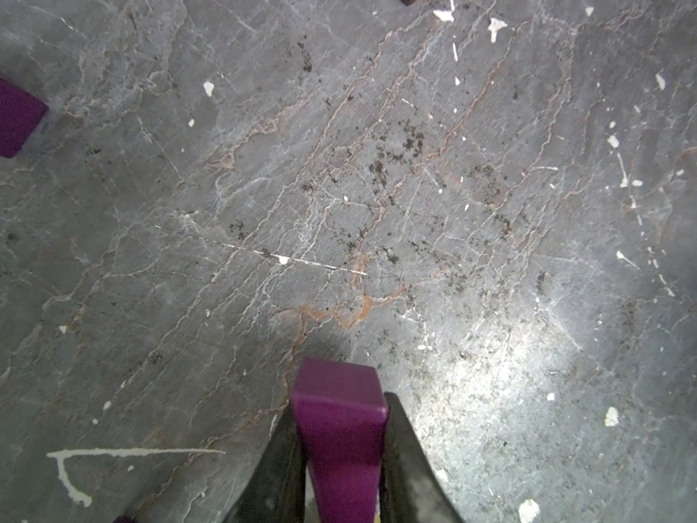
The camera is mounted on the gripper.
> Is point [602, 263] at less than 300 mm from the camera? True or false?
True
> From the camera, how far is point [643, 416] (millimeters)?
Approx. 129 mm
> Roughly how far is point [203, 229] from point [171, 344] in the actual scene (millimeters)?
Approx. 46 mm
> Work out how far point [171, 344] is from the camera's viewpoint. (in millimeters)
Approx. 119 mm
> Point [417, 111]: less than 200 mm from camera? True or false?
True
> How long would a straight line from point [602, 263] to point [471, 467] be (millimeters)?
Approx. 99 mm
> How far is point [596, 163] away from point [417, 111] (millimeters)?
Approx. 83 mm
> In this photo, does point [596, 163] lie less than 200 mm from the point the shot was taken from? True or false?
True
